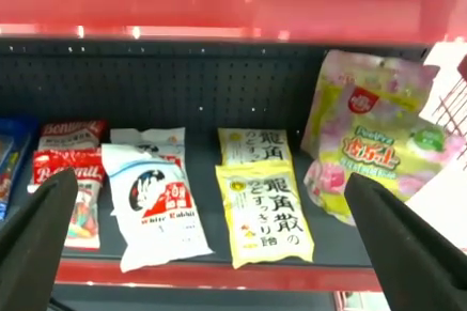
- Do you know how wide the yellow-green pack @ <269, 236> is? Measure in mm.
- 103 mm
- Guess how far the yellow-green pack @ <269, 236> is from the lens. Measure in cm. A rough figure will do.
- 45 cm
